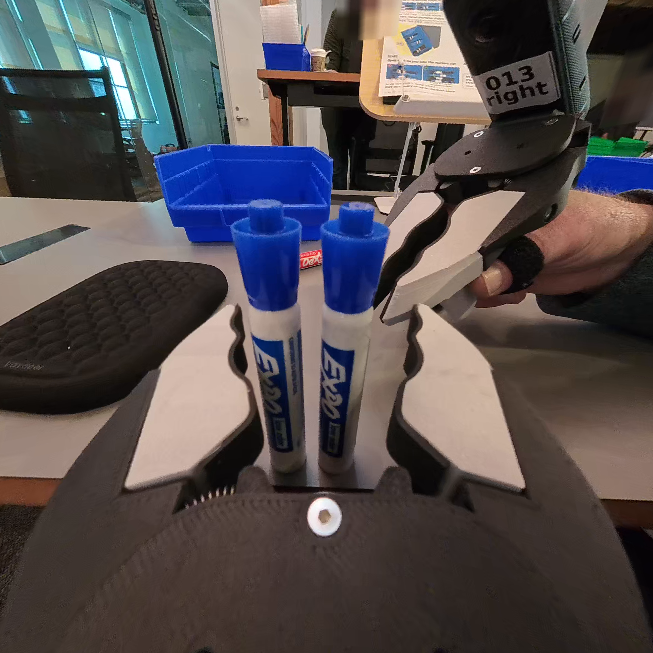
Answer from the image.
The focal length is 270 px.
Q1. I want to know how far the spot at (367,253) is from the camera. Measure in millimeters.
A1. 69 mm

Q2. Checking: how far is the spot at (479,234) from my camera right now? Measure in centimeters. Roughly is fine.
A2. 13 cm

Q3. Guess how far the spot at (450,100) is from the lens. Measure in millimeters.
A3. 446 mm

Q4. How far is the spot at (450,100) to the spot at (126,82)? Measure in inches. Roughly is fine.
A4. 259 in

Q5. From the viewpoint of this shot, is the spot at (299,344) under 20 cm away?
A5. yes

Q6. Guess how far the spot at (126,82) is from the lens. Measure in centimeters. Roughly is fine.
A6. 457 cm

